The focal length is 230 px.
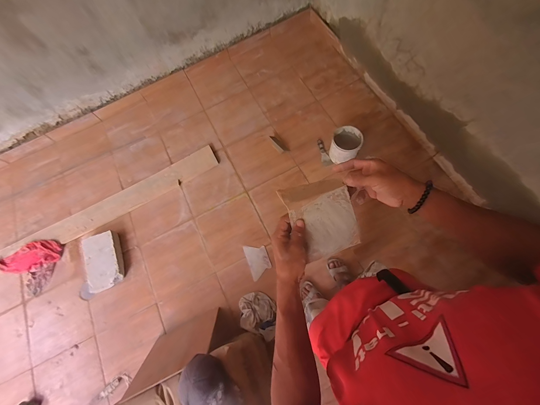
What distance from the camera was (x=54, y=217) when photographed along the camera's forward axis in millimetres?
1452

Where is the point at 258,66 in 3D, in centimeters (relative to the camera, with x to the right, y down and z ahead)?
(-9.0, -105.3, 176.8)

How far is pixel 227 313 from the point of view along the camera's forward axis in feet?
4.12

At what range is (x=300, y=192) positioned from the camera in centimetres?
46.2

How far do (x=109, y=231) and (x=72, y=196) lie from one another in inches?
15.76

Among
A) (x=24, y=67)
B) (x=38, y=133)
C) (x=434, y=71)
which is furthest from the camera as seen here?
(x=38, y=133)

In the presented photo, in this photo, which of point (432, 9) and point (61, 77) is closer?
point (432, 9)

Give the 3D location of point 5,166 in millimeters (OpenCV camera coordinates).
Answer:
(-1828, -251, 1574)

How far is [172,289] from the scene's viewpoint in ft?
4.40

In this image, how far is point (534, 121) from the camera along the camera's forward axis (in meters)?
0.88

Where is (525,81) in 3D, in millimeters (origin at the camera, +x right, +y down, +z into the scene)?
(953, -453, 851)

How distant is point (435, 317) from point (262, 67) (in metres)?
1.93

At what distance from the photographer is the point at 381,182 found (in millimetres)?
394

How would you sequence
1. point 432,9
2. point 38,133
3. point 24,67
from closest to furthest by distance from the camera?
point 432,9 → point 24,67 → point 38,133

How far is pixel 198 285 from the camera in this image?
133.1cm

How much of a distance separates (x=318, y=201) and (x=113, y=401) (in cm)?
155.1

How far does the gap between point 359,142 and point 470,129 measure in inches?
20.02

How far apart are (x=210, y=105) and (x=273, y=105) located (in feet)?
1.58

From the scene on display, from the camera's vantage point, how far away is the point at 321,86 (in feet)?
5.44

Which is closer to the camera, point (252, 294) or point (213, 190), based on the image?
point (252, 294)

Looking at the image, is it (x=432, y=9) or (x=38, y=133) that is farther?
(x=38, y=133)

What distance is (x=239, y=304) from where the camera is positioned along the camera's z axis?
49.55 inches

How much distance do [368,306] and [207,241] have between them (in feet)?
3.67
